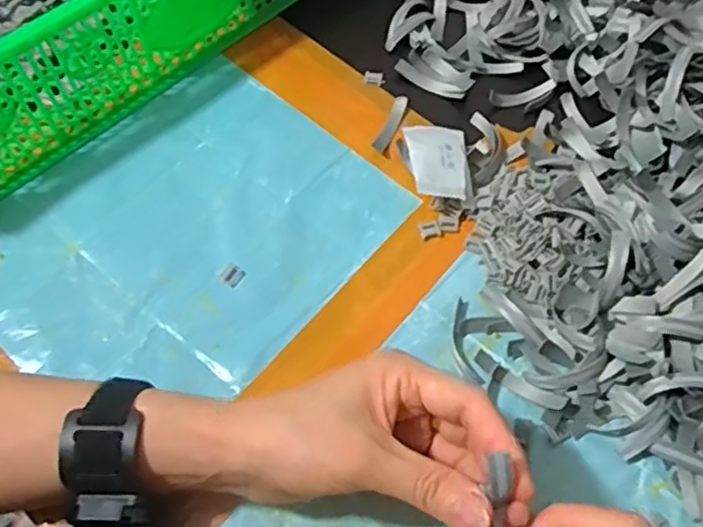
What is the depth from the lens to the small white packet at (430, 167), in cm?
44.0
